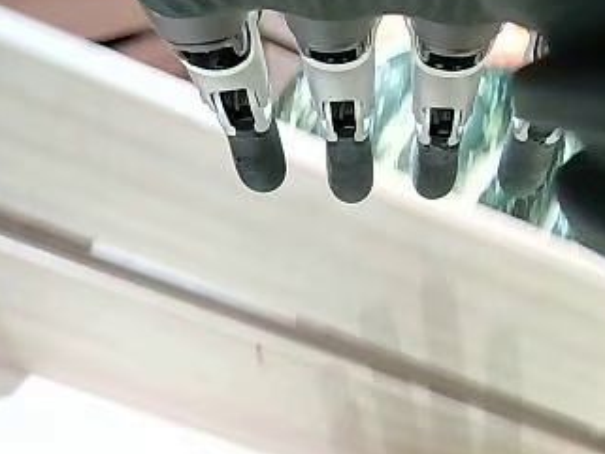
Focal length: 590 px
what depth is point 345,106 at
In millimeters, please.
Approx. 172 mm

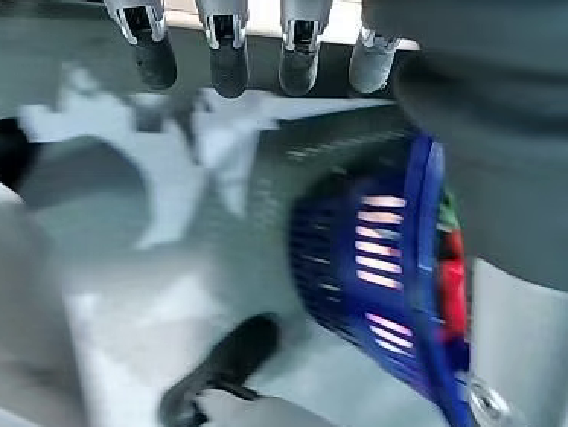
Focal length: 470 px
what depth is point 90,162 at
In millimeters, please.
Approx. 616 mm

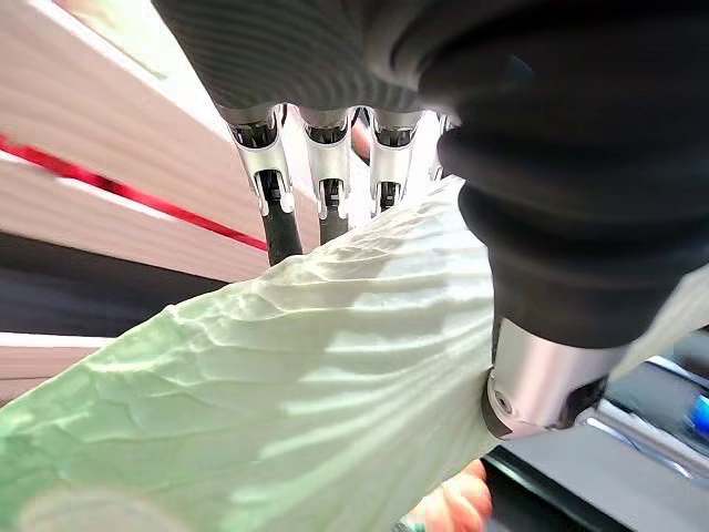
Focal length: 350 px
what depth is point 227,265 at
In millimeters, please.
Approx. 370 mm

